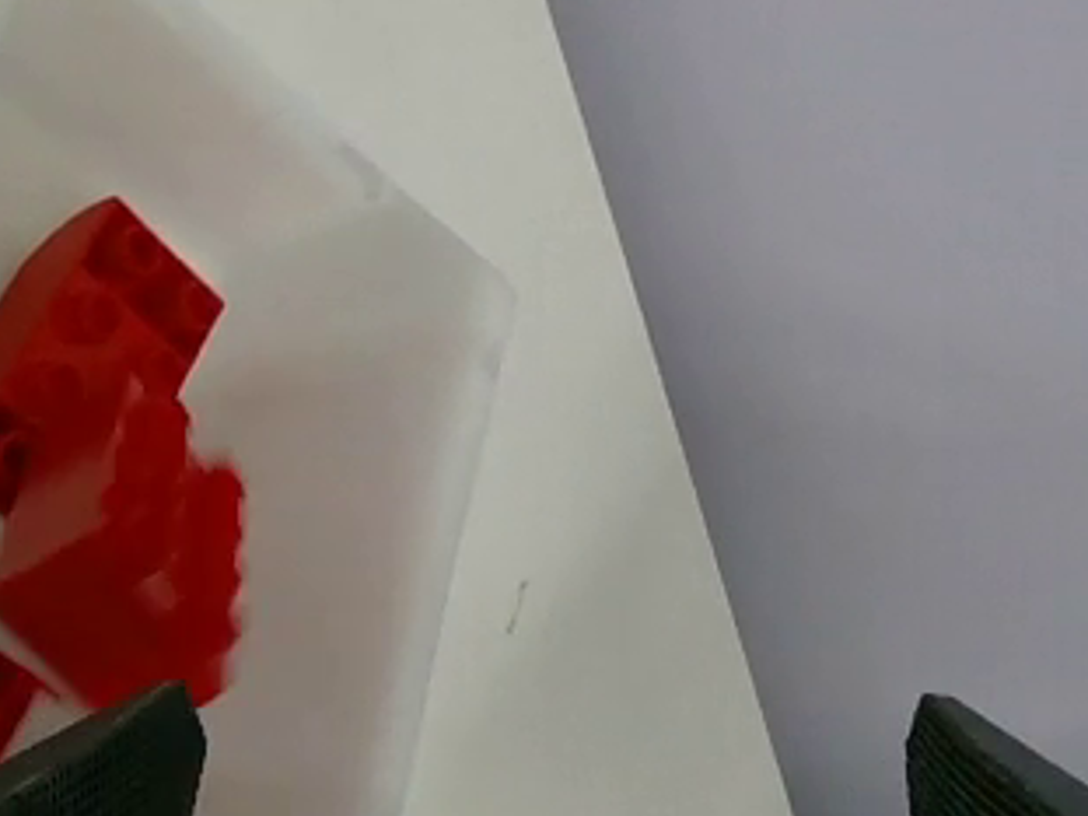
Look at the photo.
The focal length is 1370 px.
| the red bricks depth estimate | 8.5 inches. |
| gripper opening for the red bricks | 1.9 inches. |
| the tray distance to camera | 10.4 inches. |
